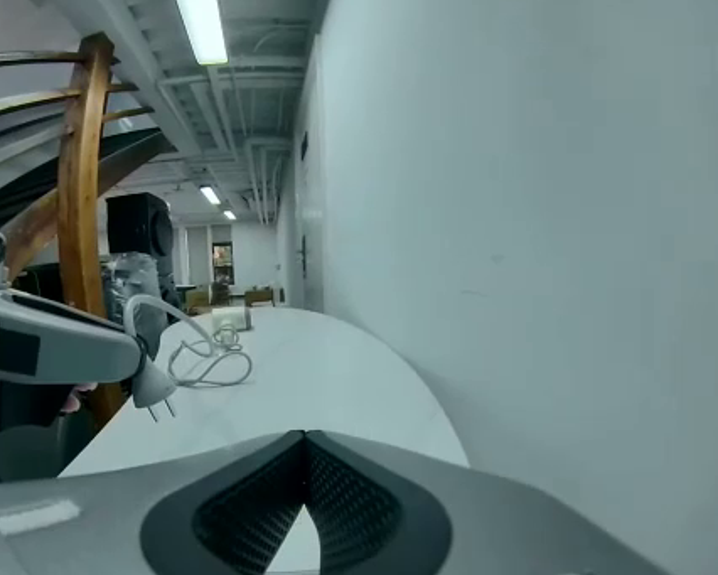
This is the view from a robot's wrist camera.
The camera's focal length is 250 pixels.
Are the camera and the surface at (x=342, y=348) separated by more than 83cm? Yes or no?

No.

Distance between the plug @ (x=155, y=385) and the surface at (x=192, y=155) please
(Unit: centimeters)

333.9cm.

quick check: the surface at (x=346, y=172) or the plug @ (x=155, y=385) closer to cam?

The plug @ (x=155, y=385).

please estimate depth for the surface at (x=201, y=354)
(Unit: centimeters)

48.5cm.

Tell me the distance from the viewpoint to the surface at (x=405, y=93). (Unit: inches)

17.7in.

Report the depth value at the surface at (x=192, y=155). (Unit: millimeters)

2430mm.

